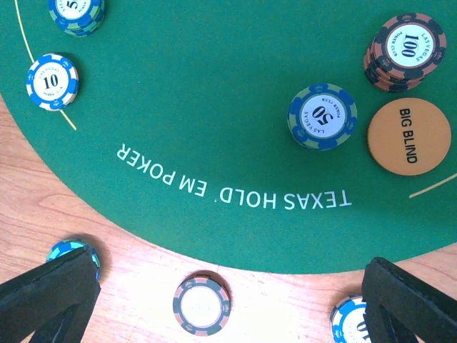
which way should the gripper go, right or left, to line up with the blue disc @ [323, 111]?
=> right
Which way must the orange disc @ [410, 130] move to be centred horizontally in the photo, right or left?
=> left
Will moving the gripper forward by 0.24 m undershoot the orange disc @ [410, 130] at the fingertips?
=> no
